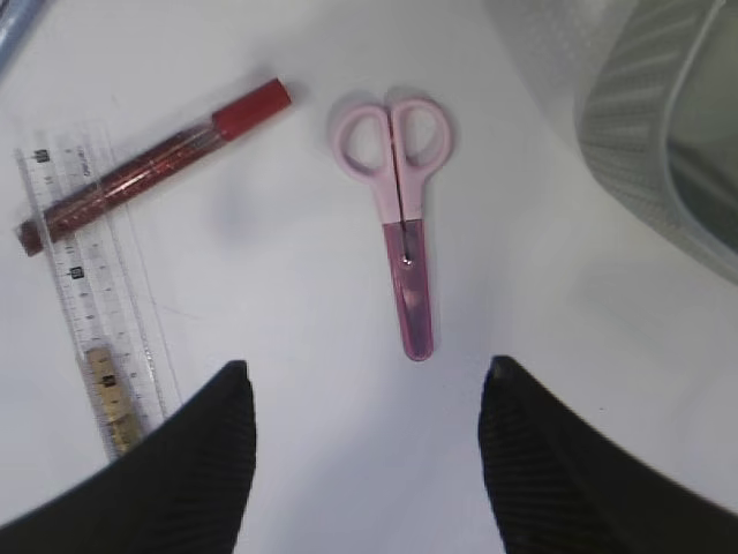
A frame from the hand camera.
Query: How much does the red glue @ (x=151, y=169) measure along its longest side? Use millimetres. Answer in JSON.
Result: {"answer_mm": 118}
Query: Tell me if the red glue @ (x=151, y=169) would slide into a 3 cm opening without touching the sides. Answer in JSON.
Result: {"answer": true}
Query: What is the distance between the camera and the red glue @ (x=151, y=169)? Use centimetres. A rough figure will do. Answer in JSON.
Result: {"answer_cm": 24}
